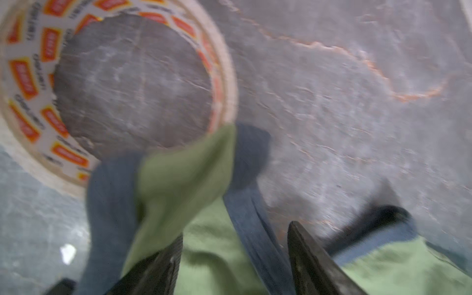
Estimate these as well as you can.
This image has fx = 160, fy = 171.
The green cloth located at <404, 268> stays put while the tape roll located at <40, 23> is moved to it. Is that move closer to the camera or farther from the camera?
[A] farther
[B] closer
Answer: [A] farther
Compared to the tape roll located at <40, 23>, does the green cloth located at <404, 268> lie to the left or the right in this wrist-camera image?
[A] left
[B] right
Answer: [B] right
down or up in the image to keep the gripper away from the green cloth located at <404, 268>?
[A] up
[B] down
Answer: [A] up
